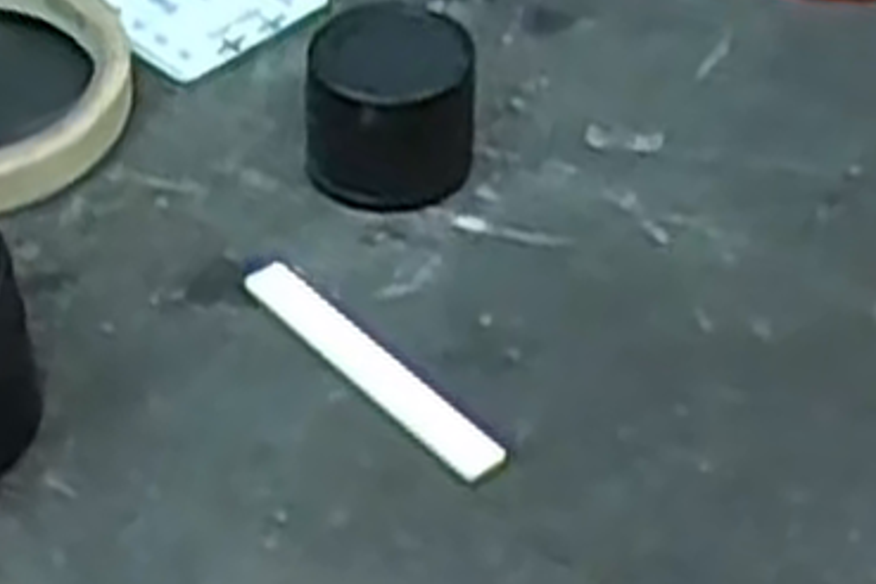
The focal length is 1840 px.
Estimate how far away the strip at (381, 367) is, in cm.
41.6
